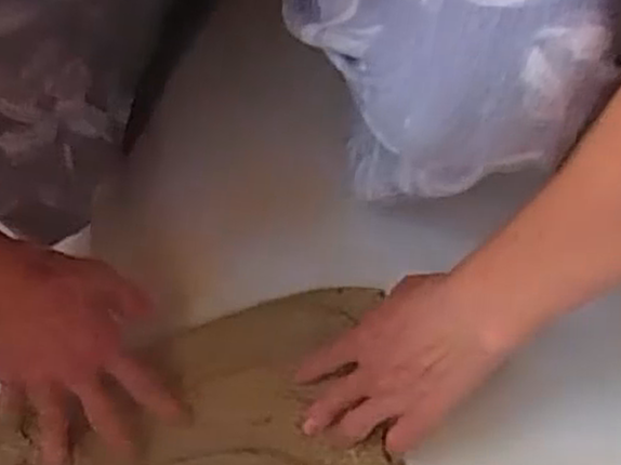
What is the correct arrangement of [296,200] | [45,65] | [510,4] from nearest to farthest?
[510,4], [45,65], [296,200]

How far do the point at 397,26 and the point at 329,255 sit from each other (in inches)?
14.68

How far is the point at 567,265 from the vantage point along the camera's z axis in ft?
1.188

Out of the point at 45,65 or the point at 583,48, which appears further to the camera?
the point at 45,65

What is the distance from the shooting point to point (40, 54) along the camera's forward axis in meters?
0.528

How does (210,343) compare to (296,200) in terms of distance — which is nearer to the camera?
(210,343)

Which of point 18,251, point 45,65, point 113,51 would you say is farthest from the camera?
point 113,51

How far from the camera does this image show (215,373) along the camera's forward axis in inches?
23.00

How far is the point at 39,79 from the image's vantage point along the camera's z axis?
1.746 feet

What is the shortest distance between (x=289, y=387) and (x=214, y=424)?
58 millimetres

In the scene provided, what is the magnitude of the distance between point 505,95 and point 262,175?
1.368 ft

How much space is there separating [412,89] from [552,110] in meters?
0.058

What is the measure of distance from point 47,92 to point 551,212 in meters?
0.343

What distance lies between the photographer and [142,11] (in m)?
0.621

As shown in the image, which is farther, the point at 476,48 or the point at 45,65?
the point at 45,65

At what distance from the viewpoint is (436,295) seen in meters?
0.455

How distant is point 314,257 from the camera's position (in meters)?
0.689

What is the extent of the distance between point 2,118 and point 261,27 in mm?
292

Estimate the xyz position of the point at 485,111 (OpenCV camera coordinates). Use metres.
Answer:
(0.070, -0.048, 0.324)

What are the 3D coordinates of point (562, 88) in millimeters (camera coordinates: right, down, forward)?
(99, -57, 320)

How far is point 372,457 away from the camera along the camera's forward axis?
0.533 m

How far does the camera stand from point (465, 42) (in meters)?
0.314

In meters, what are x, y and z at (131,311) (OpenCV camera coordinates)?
(-0.119, 0.053, 0.545)
